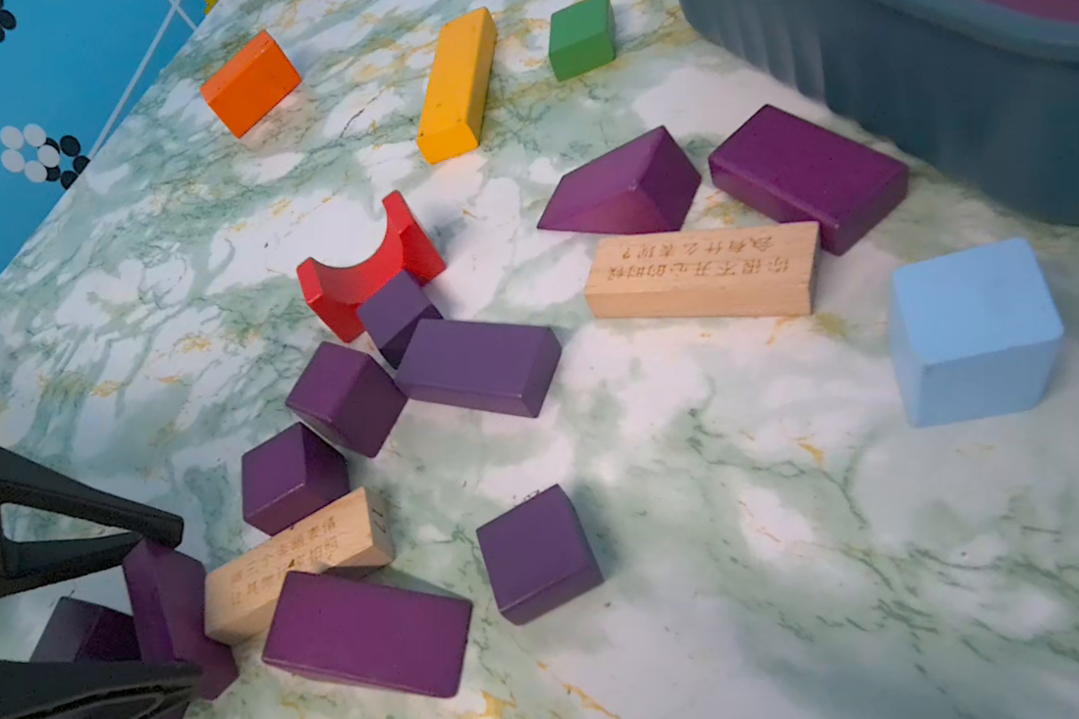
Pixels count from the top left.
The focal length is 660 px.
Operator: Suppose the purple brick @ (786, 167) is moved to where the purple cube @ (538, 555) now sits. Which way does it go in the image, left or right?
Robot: left
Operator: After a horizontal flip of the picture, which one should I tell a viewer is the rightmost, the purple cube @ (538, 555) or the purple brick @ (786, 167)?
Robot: the purple cube
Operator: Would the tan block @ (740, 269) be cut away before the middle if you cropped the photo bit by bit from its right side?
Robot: yes
